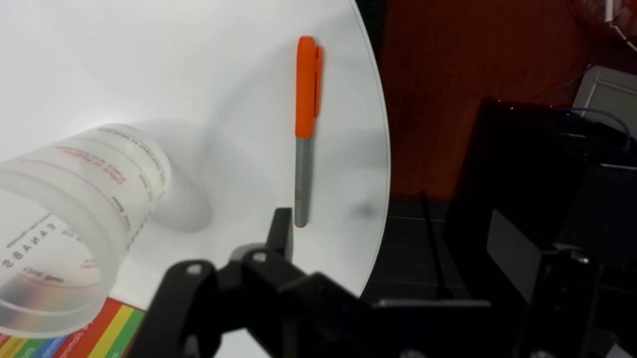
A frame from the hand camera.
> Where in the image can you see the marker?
(305,114)
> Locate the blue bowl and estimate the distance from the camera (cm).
blue bowl not found
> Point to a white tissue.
white tissue not visible
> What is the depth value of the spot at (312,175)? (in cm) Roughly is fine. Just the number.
28
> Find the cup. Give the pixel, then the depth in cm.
(104,173), 19 cm
